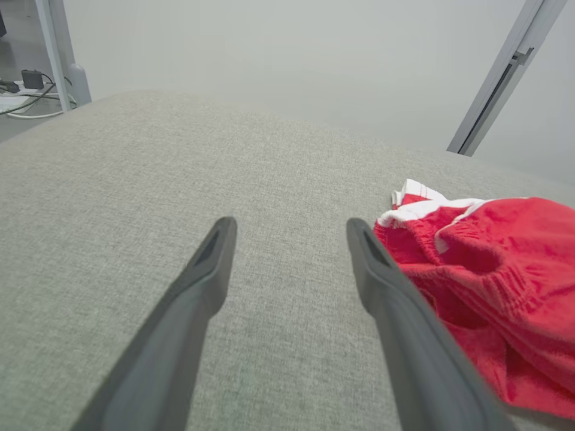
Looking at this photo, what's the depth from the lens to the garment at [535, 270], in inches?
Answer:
approximately 5.3 inches
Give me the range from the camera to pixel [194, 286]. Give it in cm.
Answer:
approximately 7.9 centimeters
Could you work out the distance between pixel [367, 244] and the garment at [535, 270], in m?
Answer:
approximately 0.108 meters
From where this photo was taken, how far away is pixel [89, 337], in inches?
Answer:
approximately 5.7 inches
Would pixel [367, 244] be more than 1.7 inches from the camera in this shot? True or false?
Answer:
true
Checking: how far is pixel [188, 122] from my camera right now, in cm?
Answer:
approximately 33.8 centimeters
